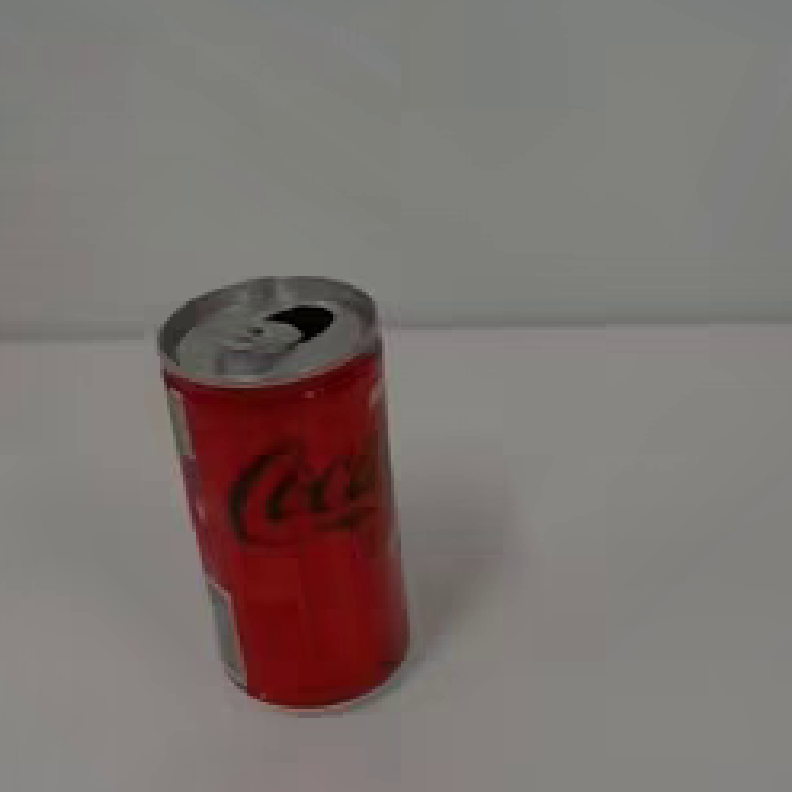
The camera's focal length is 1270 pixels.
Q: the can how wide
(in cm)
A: 5.0 cm
